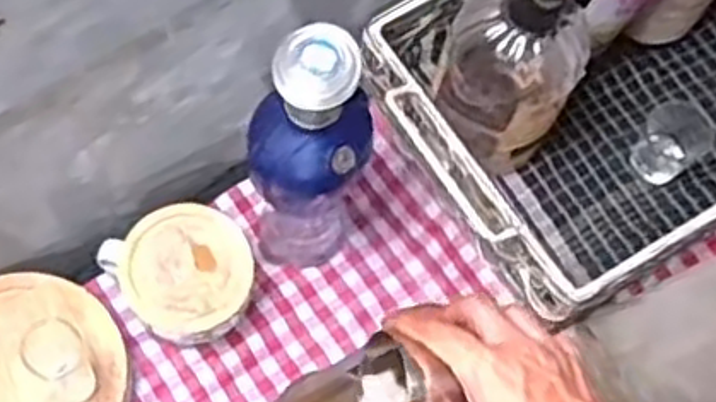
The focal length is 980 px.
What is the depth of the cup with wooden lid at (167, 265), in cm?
76.1
